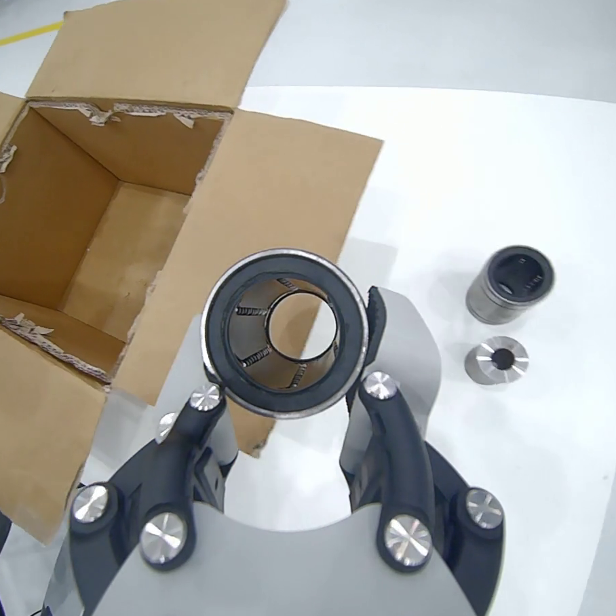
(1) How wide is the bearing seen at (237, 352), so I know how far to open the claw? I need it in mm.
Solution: My estimate is 51 millimeters.
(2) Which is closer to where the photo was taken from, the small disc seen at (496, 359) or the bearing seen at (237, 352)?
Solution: The bearing.
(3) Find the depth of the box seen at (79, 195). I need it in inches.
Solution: 17.3 inches, roughly.
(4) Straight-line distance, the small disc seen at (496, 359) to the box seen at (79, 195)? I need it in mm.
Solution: roughly 542 millimeters
